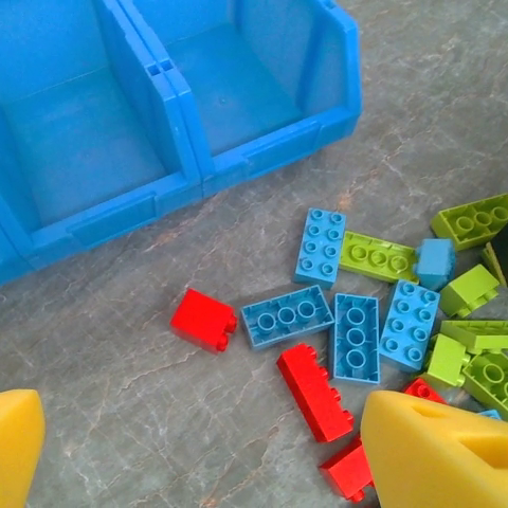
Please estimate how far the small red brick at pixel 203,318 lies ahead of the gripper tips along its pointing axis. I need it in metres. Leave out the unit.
0.187
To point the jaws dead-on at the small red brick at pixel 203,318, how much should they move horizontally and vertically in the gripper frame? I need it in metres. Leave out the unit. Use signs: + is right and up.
[0.002, -0.104]
